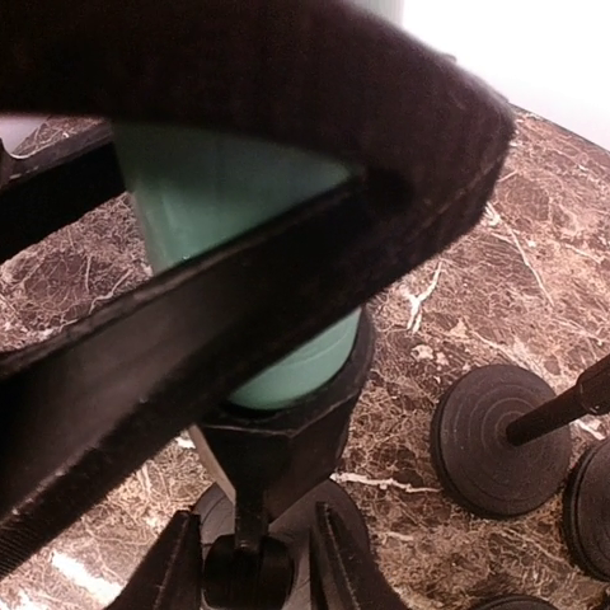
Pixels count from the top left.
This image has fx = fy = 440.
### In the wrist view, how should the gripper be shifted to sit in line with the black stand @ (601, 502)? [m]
For the TCP to aim directly at the black stand @ (601, 502), the required in-plane correction is 0.240 meters to the right and 0.128 meters down.

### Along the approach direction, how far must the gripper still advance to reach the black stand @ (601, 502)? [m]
The black stand @ (601, 502) lies ahead of the gripper tips, along the gripper axis, by 0.074 meters.

